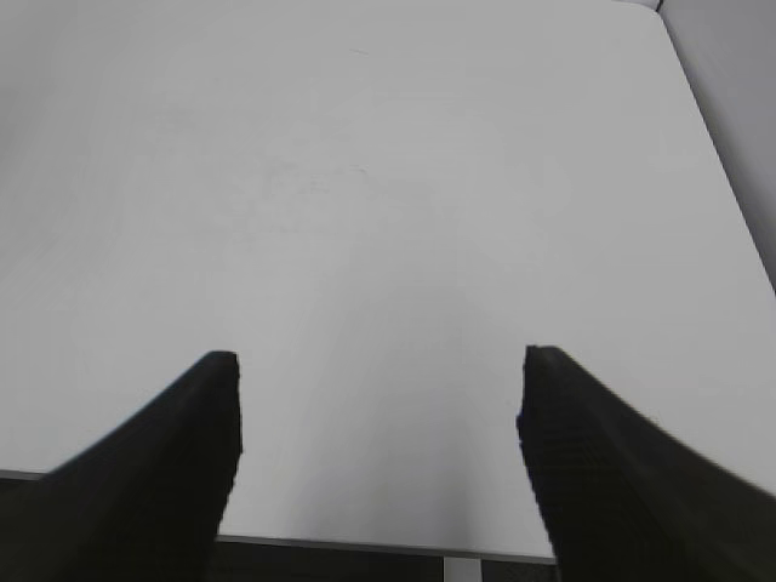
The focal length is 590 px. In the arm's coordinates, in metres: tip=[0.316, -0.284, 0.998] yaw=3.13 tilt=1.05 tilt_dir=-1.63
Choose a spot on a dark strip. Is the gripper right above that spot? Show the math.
Dark strip: at (365, 564)
Where the gripper would land: (338, 579)
Error right in the picture ≈ 0.016 m
Error up in the picture ≈ 0.010 m
Picture right, in the arm's axes = (cos(yaw), sin(yaw)) = (cos(3.13), sin(3.13)) = (-1.000, 0.012)
Picture up, in the arm's axes = (-sin(yaw), cos(yaw)) = (-0.012, -1.000)
Move = error right × picture right + error up × picture up = 0.016 × (-1.000, 0.012) + 0.010 × (-0.012, -1.000) = (-0.016, -0.010) m
Goal = tip + move = (0.316, -0.284) + (-0.016, -0.010) = (0.300, -0.294) m
Distance to move = √((-0.016)² + (-0.010)²) = 0.019 m
Lined up (within 0.02 m)? 0.019 < 0.02, so yes
